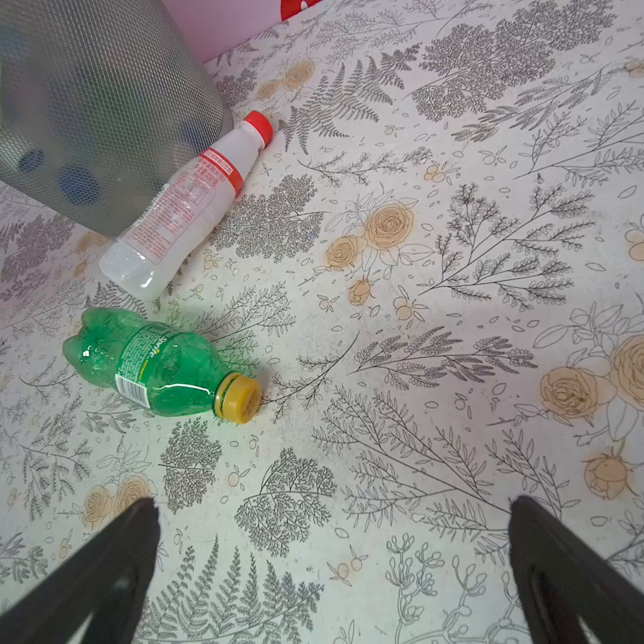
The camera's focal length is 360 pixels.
<question>If the hand keeps moving straight where it points, how far until the fingertips are level with the white plastic bottle seen at column 148, row 251? Roughly is fine.</question>
<answer>about 9 inches</answer>
<question>Can you confirm the white plastic bottle seen at column 148, row 251 lies to the right of the end effector? Answer yes or no.</question>
<answer>no</answer>
<question>how far in front of the tool tip is the yellow cap seen at column 238, row 399, along the approach
Roughly is fine.</question>
<answer>about 5 inches</answer>
<question>I want to point straight at the red cap seen at column 256, row 117. In my camera view, up or down?</question>
<answer>up</answer>
<question>Suppose you drive the end effector forward by 30 inches. Would you still come up short of the red cap seen at column 256, row 117? Answer yes or no.</question>
<answer>no</answer>
